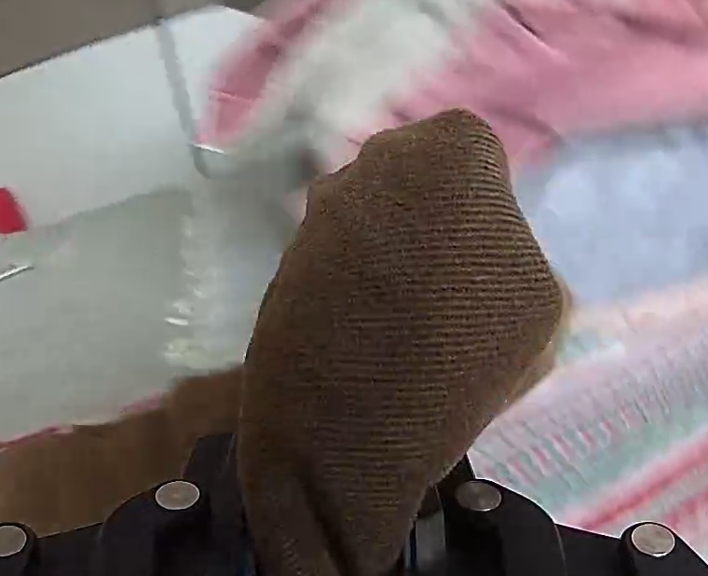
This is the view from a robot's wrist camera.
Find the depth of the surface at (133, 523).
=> 0.071 metres
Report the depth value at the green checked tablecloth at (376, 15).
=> I can't find the green checked tablecloth in this picture.
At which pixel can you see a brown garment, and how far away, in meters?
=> (392, 291), 0.071 metres
